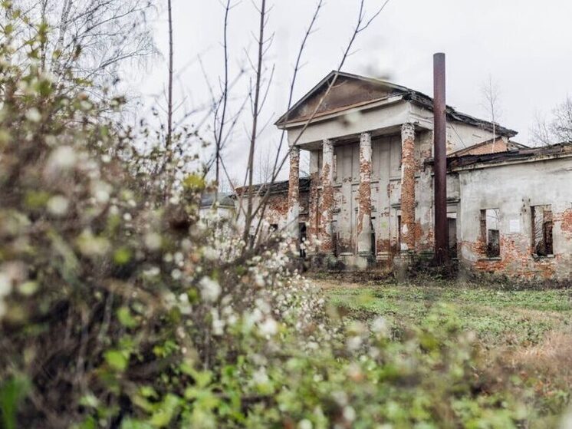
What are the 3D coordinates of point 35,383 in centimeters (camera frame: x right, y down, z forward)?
(-107, 72, 238)

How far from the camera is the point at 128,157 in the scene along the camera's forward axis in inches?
153

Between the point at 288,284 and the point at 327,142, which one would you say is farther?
the point at 327,142

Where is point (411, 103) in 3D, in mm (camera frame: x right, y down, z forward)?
(4969, -4407, 22094)

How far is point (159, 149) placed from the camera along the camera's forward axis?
13.5 feet

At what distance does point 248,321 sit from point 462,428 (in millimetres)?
1519

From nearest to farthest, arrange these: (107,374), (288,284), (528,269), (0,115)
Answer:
(107,374) < (0,115) < (288,284) < (528,269)

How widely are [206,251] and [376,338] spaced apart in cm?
146

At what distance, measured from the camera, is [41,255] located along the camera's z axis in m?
2.12

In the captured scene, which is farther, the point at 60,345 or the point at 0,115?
the point at 0,115

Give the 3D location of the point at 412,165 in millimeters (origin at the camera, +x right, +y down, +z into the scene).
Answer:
(5048, -1952, 22172)

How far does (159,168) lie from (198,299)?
60.7 inches

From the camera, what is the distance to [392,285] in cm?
1842

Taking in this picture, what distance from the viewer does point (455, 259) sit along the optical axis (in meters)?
21.0

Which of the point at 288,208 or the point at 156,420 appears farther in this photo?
the point at 288,208

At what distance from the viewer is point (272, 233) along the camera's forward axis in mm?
4359

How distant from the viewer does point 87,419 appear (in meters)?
2.43

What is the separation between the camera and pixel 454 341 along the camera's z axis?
4.62 metres

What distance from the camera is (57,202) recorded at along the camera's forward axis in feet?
6.53

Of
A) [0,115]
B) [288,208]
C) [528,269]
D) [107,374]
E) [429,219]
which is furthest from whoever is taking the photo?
[288,208]

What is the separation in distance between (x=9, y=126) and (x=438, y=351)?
3.16m

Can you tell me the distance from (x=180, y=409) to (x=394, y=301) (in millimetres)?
9814

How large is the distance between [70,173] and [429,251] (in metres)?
19.8
